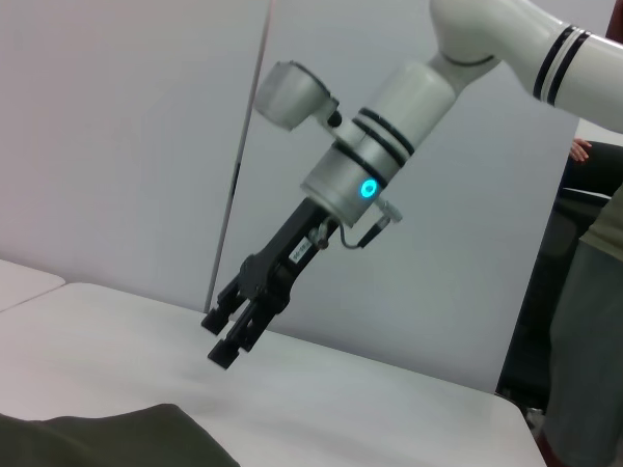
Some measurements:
Taking 250 cm as the threshold, is the person @ column 606, row 296 beyond it from the camera? Write 1 for yes and 0 for no.

0

Taking 20 cm as the threshold, is the point at column 134, row 424 beyond it from the camera? Write 1 for yes and 0 for no.

1

Taking 200 cm as the threshold, is the point at column 612, row 382 beyond it from the camera? Write 1 for yes and 0 for no.

0

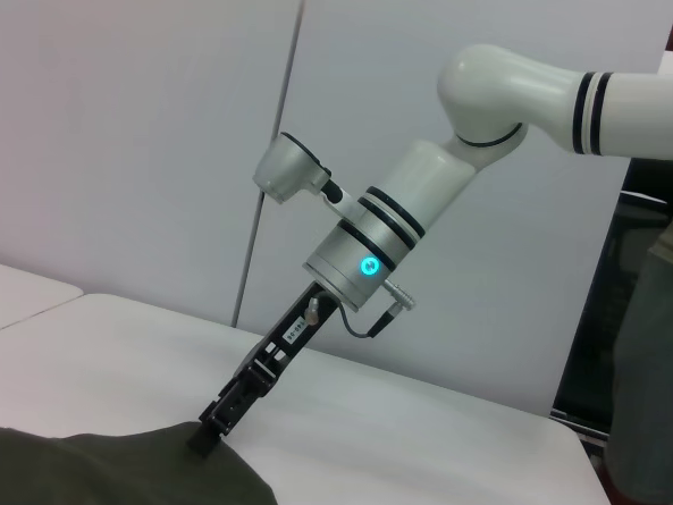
Taking 200 cm as the threshold, is the person @ column 659, row 348 beyond it from the camera? Write 1 for yes and 0 for no.

0

Taking 50 cm as the threshold, is the point at column 150, row 300 beyond it from the camera? Write 1 for yes and 0 for no.

1

Taking 200 cm as the threshold, is the point at column 110, row 102 beyond it from the camera? Write 1 for yes and 0 for no.

0

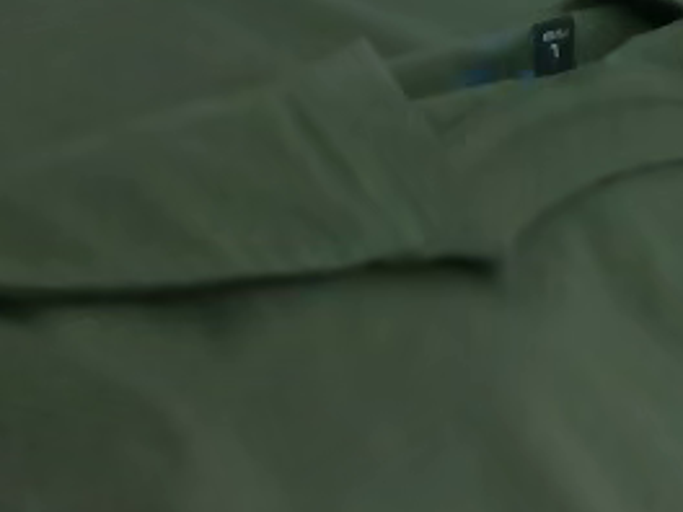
Taking 22 cm as the threshold, is the small dark label @ column 552, row 45 beyond it from the camera? Write 1 for yes and 0 for no.

1

Taking 40 cm as the threshold, is the point at column 159, row 288 beyond it from the camera? Write 1 for yes and 0 for no.

0

Taking 10 cm as the threshold, is the point at column 428, row 391 beyond it from the camera? Write 1 for yes and 0 for no.

1

